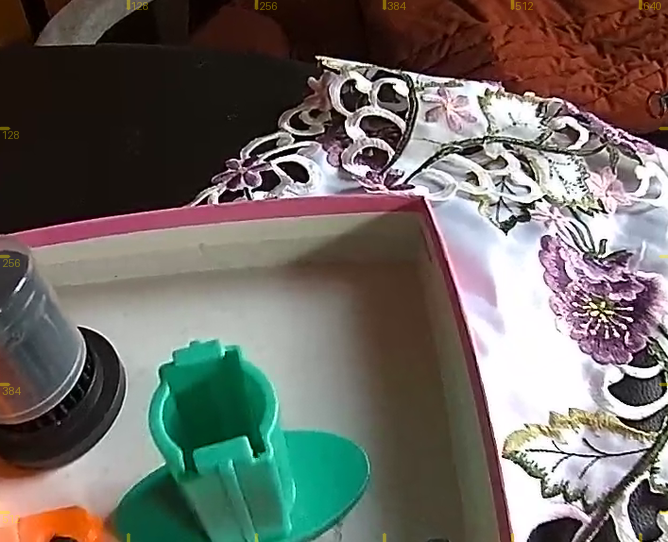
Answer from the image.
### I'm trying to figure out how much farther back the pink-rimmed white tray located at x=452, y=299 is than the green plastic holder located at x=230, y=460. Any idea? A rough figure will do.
~3 inches.

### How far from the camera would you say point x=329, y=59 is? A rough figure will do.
~12 inches.

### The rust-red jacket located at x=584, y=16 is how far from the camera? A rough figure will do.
~21 inches.

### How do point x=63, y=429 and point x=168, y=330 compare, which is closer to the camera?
Point x=63, y=429.

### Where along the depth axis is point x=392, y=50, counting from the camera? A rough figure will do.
~20 inches.

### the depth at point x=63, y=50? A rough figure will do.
~17 inches.

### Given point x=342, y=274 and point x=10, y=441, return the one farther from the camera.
Point x=342, y=274.

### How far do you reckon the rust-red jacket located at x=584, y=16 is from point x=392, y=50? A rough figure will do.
~9 inches.

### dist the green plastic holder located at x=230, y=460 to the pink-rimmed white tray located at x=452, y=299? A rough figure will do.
~4 inches.

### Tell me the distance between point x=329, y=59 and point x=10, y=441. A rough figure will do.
~10 inches.

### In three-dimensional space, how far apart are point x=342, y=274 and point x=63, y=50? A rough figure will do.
~14 inches.

